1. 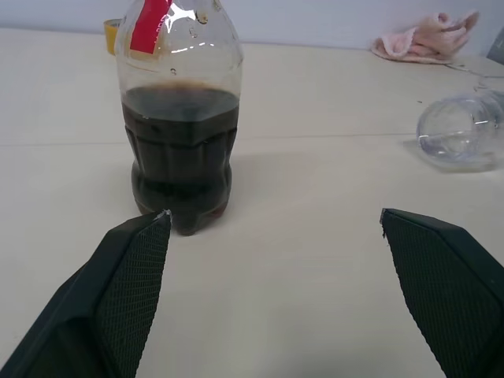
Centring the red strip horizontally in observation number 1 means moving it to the right.
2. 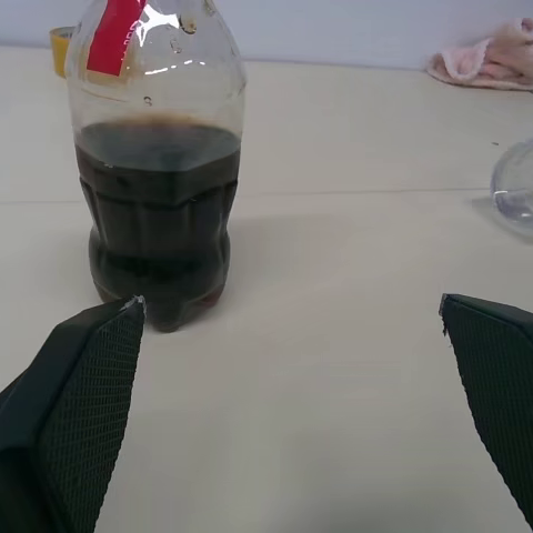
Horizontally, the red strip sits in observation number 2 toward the left.
